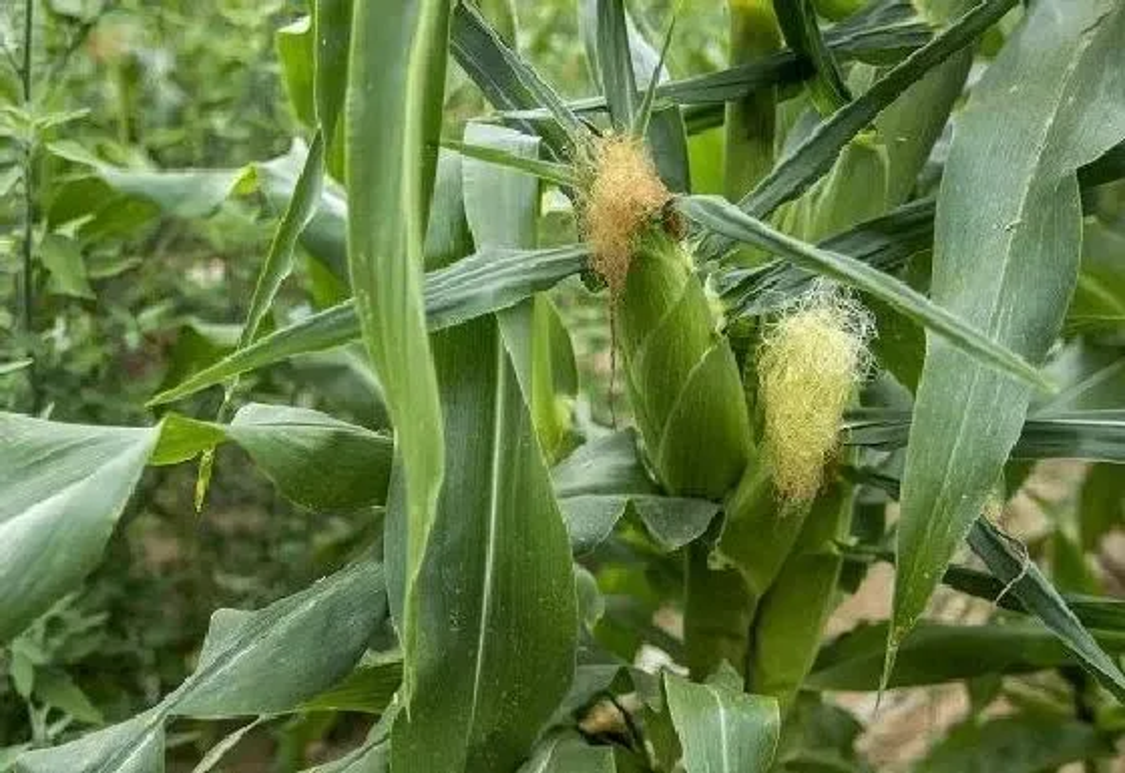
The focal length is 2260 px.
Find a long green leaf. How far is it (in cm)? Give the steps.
Location: (442, 310)
Opposite edges: (149, 402), (587, 249)
Apparent size = √((587 − 149)² + (402 − 249)²) = 464 px
True size ≈ 22.8 cm
Depth = focal length × true size / apparent size = 2260 × 22.8 / 464 = 111.1 cm
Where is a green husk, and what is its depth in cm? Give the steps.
Location: (682, 374)
Opposite edges: (645, 233), (712, 498)
Apparent size = √((712 − 645)² + (498 − 233)²) = 273 px
True size ≈ 14.9 cm
Depth = focal length × true size / apparent size = 2260 × 14.9 / 273 = 123.3 cm
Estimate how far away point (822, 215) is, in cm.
133.4
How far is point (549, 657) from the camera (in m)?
1.159
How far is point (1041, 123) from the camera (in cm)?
114.3
